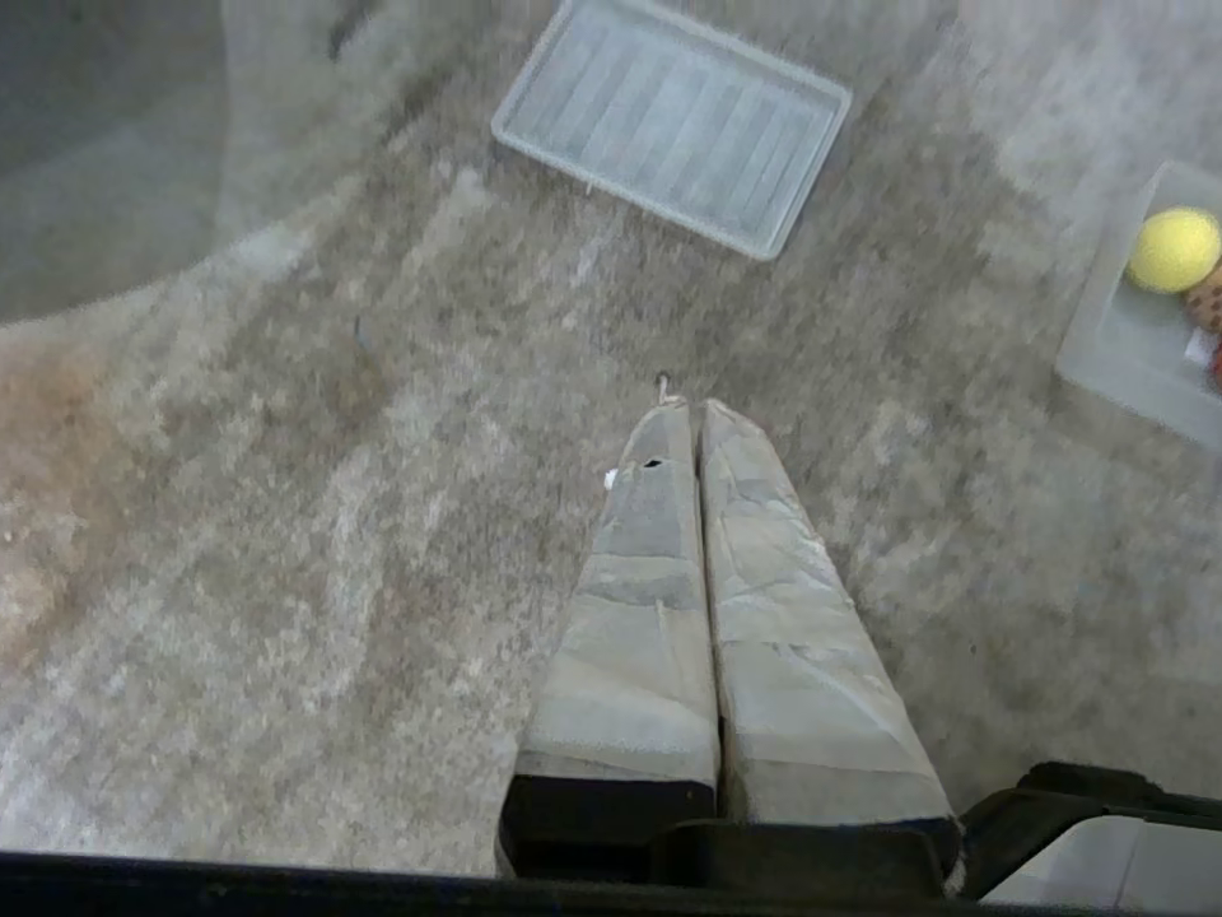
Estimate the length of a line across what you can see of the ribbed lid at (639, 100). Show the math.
Actual size ≈ 27.4 cm
Opposite edges: (533, 52), (815, 179)
Apparent size = √((815 − 533)² + (179 − 52)²) = 309 px
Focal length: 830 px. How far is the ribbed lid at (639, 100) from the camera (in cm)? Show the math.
Distance = focal length × actual size ÷ apparent size = 830 × 27.4 ÷ 309 = 73.6 cm
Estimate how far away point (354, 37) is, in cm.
73.3
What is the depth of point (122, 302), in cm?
67.3
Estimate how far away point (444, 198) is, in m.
0.70
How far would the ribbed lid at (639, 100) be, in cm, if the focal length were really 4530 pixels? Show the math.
Distance = focal length × actual size ÷ apparent size = 4530 × 27.4 ÷ 309 = 401.7 cm
